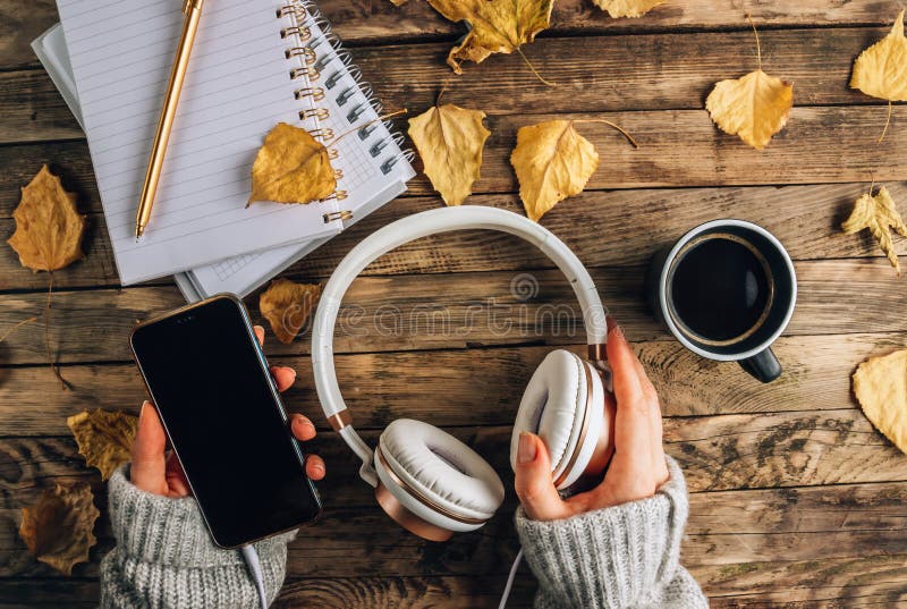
* **breadth of the headphone headband:** 151 mm
* **width of the coffee mug in scene:** 84 mm
* **max dimension of the smartphone:** 143 mm
* **the white headphones at pixel 434,455 est. width:** 169 mm
* **the smartphone width, estimated:** 69 mm
